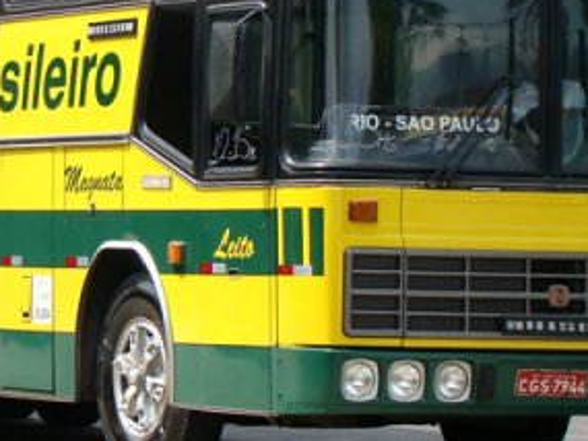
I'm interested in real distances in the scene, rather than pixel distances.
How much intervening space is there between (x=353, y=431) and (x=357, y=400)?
654cm

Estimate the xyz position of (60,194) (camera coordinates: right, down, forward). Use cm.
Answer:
(-124, -14, 1575)

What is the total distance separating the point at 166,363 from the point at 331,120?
67.3 inches

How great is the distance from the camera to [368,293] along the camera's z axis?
13814 millimetres

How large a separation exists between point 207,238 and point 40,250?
1.76 metres

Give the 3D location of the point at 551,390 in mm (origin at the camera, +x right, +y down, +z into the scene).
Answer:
(1224, 807, 14158)

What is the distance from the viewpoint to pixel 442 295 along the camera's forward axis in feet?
45.9

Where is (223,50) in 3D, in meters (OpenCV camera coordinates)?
(-0.34, -0.83, 14.33)

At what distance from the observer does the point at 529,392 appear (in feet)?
46.3

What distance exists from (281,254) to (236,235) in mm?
382

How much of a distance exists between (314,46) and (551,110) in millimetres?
1239

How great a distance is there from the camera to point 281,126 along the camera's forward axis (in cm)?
1395

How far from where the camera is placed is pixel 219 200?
47.2 feet

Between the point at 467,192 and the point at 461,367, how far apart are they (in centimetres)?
82

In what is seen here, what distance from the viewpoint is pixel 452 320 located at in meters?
14.0

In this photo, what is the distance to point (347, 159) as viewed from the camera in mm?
13828

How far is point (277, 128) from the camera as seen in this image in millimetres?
13957

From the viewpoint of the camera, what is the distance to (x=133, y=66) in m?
15.0
